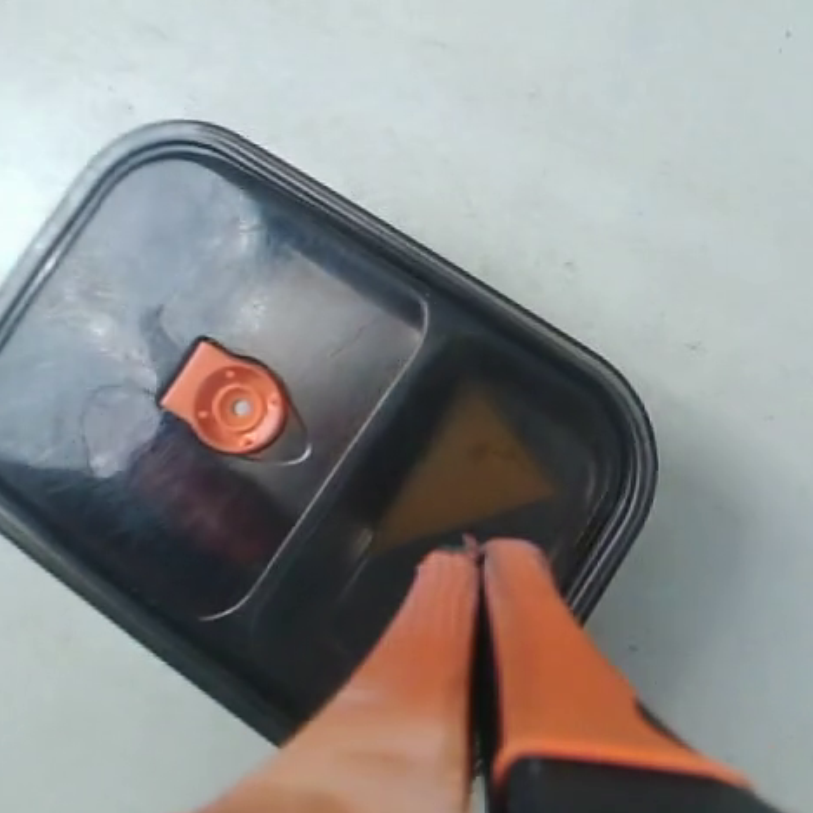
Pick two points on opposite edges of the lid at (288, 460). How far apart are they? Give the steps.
Real size ≈ 15.4 cm
Edges: (160, 655), (427, 249)
Size in pixels = √((427 − 160)² + (655 − 249)²) = 486 px
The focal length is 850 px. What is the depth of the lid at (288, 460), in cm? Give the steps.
Depth = focal length × real size / size in pixels = 850 × 15.4 / 486 = 26.9 cm
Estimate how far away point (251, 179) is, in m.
0.29
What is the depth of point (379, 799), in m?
0.06
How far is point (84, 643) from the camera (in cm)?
34.2
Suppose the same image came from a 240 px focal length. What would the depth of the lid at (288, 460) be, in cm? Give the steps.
Depth = focal length × real size / size in pixels = 240 × 15.4 / 486 = 7.6 cm
